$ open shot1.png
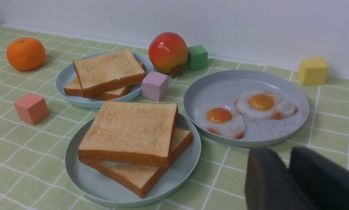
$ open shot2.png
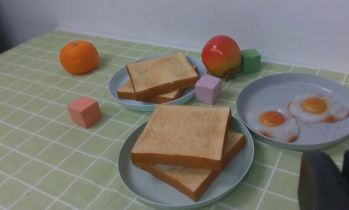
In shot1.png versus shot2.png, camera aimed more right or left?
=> right
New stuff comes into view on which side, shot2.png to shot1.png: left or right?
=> right
